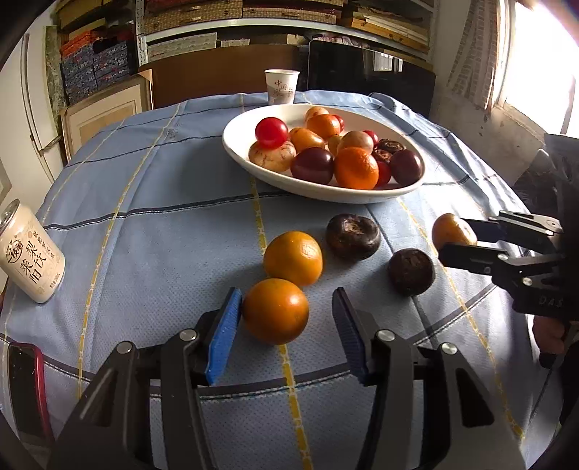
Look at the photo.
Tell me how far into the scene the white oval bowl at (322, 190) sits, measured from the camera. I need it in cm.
about 16.9 centimetres
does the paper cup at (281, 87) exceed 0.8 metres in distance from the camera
no
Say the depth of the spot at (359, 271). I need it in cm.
about 16.2 centimetres
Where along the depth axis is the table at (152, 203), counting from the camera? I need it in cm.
about 20.0 centimetres
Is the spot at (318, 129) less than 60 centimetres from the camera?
yes
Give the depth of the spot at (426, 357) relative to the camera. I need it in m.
about 0.064 metres
